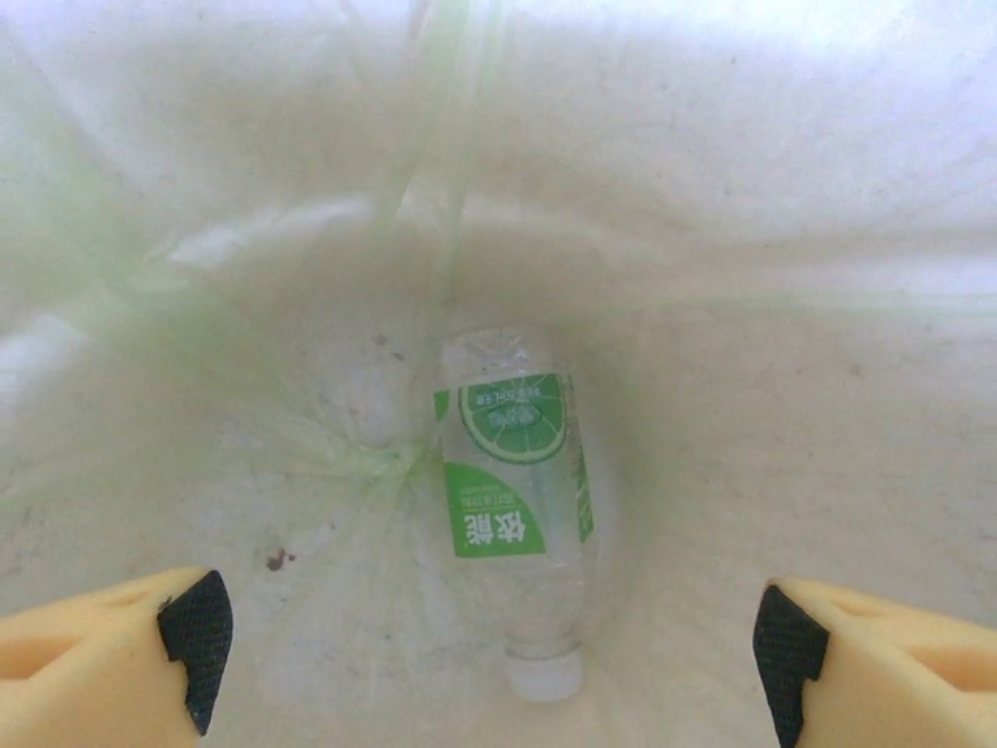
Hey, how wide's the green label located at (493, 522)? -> Best guess: 3.4 cm.
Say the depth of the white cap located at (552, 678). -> Somewhere near 28.0 cm.
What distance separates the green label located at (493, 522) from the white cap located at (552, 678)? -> My estimate is 8.6 cm.
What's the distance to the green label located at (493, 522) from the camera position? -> That's 25.5 cm.
